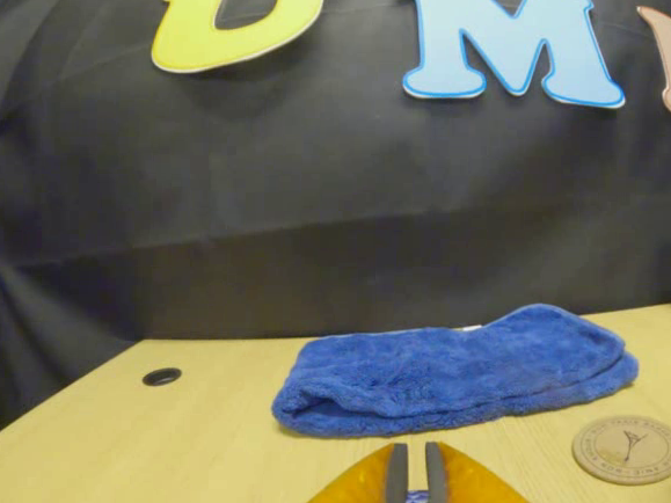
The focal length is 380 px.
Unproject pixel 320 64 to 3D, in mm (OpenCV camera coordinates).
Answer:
(-40, -336, 521)

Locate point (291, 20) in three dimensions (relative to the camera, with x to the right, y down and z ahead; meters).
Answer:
(-0.096, -0.424, 0.491)

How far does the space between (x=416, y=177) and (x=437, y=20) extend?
12.72 inches

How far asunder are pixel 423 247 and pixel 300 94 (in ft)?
1.08

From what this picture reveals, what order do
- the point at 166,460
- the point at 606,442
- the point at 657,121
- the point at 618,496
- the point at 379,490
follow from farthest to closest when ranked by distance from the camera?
the point at 657,121, the point at 166,460, the point at 606,442, the point at 618,496, the point at 379,490

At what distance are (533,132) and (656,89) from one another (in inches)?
12.27

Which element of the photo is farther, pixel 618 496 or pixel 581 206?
pixel 581 206

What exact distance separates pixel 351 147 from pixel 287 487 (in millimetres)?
483

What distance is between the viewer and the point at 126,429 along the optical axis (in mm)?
314

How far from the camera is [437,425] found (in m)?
0.28

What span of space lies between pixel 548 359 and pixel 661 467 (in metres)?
0.18

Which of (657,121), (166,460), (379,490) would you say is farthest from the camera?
(657,121)

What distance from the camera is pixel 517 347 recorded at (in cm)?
35.4

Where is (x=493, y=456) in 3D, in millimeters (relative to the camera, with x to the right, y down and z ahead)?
(116, 182, 228)

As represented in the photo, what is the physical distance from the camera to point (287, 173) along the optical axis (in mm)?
542

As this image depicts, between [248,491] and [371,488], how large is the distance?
0.636 ft

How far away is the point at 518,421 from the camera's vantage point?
26.8 cm

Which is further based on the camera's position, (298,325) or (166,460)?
(298,325)

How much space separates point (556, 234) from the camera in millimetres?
498

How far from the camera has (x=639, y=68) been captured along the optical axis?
0.43m

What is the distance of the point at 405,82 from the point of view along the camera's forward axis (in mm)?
506

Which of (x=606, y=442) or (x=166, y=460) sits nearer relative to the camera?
(x=606, y=442)

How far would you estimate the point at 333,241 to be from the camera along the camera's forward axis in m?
0.55
